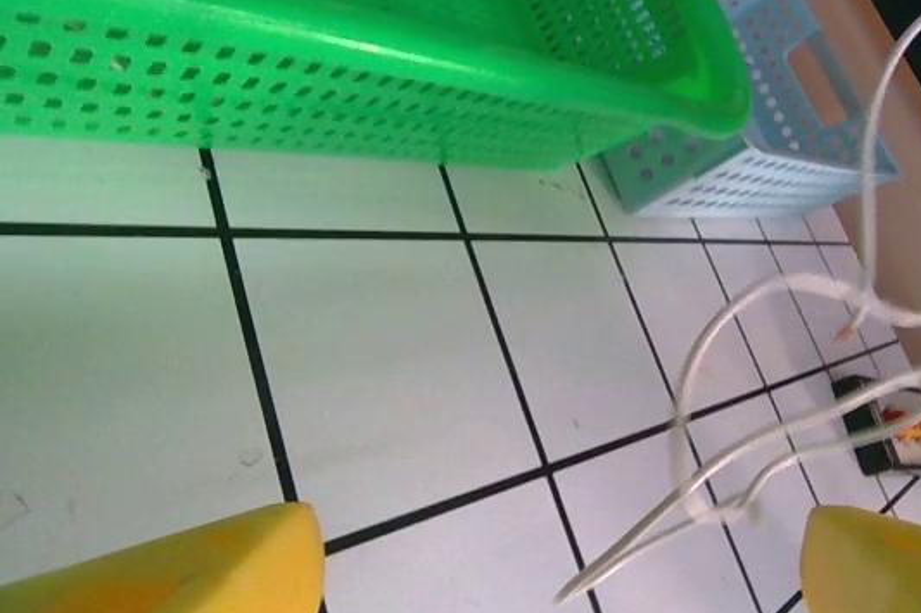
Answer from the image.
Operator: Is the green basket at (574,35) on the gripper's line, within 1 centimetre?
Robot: no
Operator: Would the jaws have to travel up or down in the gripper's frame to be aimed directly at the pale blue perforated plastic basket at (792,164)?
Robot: Move down.
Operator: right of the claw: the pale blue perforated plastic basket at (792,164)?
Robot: yes
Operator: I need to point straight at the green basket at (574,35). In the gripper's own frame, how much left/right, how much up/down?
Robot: It's 1.0 centimetres right and 3.3 centimetres up in the gripper's frame.
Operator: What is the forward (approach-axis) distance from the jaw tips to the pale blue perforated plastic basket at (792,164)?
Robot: Close to 30.6 centimetres.
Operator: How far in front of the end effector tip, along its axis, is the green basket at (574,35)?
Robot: Roughly 31.1 centimetres.
